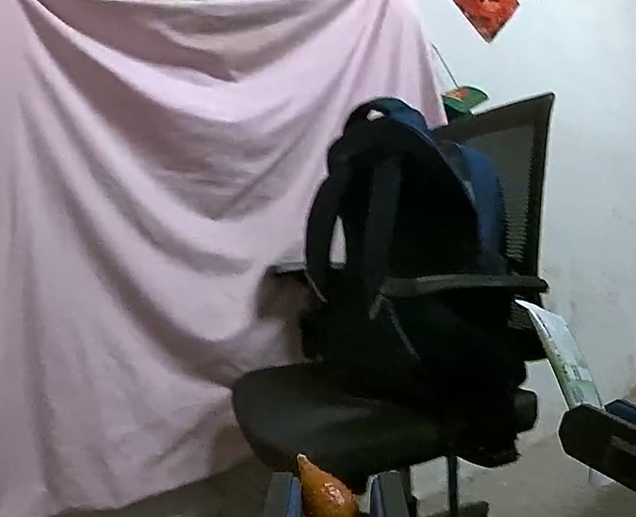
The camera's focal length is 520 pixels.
[INFO] depth at the point at (334, 327): 82.3 centimetres
[INFO] depth at the point at (577, 7): 185.3 centimetres
[INFO] depth at the point at (133, 502): 95.4 centimetres
[INFO] depth at the point at (617, 456): 12.0 centimetres
[INFO] depth at the point at (267, 275): 108.5 centimetres
[INFO] depth at the point at (336, 189): 80.1 centimetres
